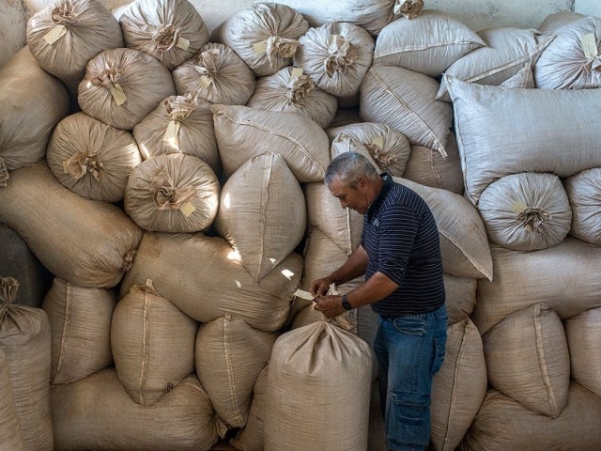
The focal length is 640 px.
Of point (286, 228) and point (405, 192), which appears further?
point (286, 228)

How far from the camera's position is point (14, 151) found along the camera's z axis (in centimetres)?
282

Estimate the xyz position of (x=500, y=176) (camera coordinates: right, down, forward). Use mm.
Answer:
(913, -224, 2895)

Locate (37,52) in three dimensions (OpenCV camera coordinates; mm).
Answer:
(-1208, -795, 2950)

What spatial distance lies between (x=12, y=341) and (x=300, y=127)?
1507 millimetres

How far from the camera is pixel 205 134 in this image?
2976 millimetres

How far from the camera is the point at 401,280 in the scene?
2.28m

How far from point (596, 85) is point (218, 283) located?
6.61 feet

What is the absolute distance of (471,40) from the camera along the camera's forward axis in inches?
126

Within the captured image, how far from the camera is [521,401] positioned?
2872mm

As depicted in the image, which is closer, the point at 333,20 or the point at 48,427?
the point at 48,427

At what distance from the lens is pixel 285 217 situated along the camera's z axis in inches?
111

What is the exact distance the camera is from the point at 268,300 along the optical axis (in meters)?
2.83

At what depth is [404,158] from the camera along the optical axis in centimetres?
310

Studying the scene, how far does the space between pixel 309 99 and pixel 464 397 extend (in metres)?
1.58

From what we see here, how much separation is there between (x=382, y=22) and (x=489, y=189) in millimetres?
1035

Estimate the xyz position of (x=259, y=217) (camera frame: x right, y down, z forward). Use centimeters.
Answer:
(-18, -3, 278)

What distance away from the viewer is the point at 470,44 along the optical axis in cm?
319

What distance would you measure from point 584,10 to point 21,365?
3.30 m

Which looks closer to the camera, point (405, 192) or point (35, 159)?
point (405, 192)

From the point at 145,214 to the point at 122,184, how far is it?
0.20 metres
